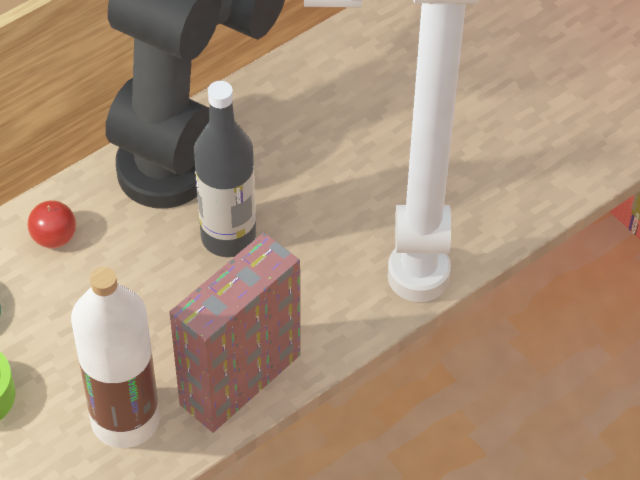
What depth does the camera see the bottle at (225, 178) at? Roughly is fine. Don't use digits.
two hundred twenty-nine centimetres
Is the separation between the spot at (34, 164) and the camera under 100 centimetres?
no
How far away does the box at (237, 331) sit from the point where this was shot? Roughly is fine. Don't use digits.
two hundred fifteen centimetres
Depth reading at the spot at (250, 458)? Roughly is fine. Don't use digits.
three hundred one centimetres
